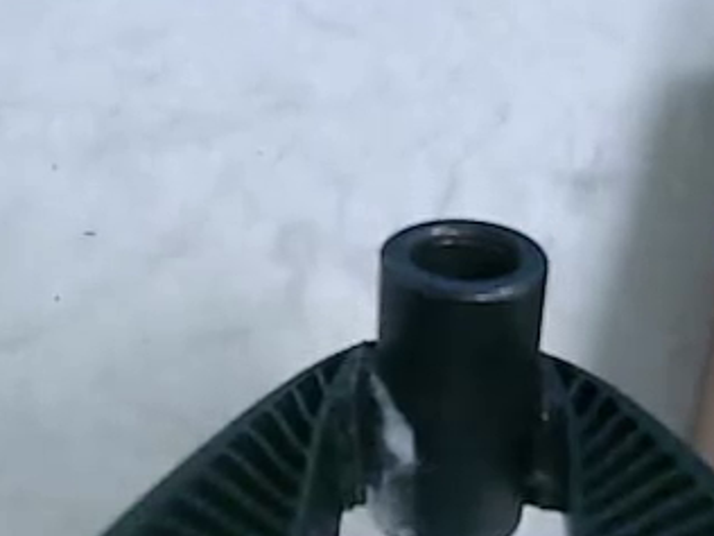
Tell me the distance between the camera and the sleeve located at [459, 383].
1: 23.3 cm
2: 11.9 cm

2

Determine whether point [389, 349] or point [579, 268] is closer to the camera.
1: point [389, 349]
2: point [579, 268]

1

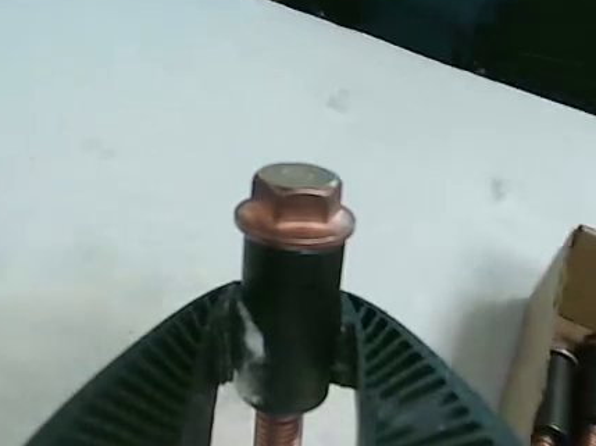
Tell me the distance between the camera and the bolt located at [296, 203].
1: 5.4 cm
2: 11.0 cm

2

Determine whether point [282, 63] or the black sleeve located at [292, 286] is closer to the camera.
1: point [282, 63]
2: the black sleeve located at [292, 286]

2

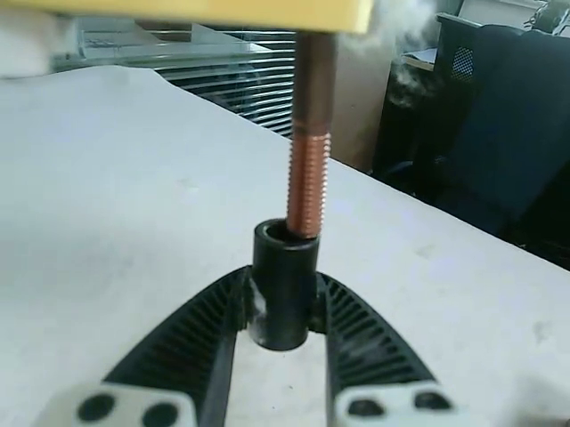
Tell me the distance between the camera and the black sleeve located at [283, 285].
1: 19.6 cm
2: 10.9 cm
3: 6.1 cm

2

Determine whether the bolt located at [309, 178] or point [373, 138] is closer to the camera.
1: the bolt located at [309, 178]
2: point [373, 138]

1

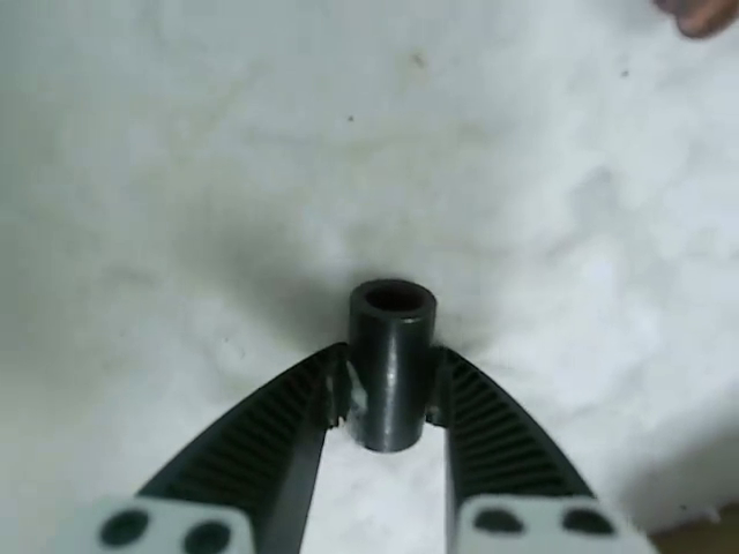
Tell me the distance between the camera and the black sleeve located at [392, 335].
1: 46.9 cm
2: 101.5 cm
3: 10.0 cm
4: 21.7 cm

3

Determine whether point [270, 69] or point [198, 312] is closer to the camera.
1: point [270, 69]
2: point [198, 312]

1

